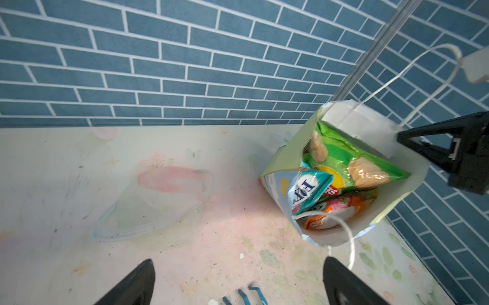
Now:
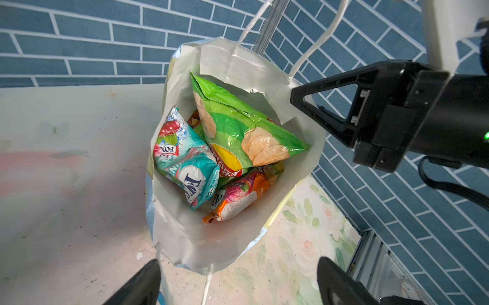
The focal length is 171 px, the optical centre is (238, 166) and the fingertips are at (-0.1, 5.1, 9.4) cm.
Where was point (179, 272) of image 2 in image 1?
[269, 279]
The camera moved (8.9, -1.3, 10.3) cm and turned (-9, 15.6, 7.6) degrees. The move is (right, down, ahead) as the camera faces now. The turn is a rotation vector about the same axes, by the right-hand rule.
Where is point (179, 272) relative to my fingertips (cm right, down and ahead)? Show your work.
Match in image 1: (269, 279)
Lens distortion: small
With the camera's turn undone = (269, 279) rotated by (9, -15.6, -7.6) degrees = (233, 240)
Parallax in x = 233 - 179 = 54 px
Pixels from centre = 233 - 238 = -5 px
Depth = (focal length * move right - pixels from centre * move ahead) / parallax = (171 * 8.9 - (-5) * 10.3) / 54 = (1521.9 - (-51.5)) / 54 = 1573.4 / 54 = 29.1 cm
Right of the camera ~ -9.9 cm
Down from the camera ~ 16.8 cm
Offset = (right, down, depth) - fingertips = (-9.9, 16.8, 29.1) - (-0.1, 5.1, 9.4) = (-9.8, 11.7, 19.7) cm
If I closed now, would that point be between the fingertips? no
